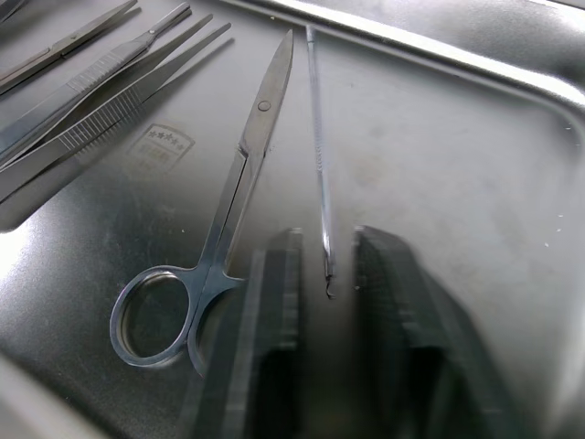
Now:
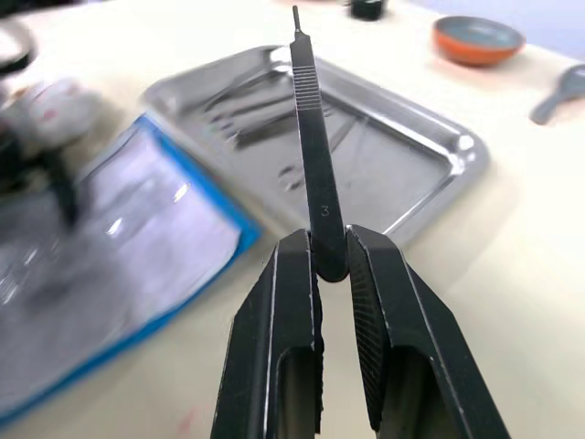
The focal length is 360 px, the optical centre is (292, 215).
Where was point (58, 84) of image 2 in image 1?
out of view
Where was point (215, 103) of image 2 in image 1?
out of view
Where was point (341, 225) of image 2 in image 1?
on the gripper
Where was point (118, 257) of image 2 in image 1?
out of view
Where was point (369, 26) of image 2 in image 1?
out of view
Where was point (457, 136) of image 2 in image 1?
out of view
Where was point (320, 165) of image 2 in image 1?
moved
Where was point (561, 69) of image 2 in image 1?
out of view
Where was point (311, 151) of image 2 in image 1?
moved
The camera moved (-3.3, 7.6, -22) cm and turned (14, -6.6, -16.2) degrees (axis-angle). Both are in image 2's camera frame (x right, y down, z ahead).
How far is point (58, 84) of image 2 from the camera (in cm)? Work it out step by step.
In image 1: out of view, so can't triangulate
Depth by eye ≈ 33.3 cm
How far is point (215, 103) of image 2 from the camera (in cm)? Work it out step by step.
In image 1: out of view, so can't triangulate
Depth by eye ≈ 39.3 cm
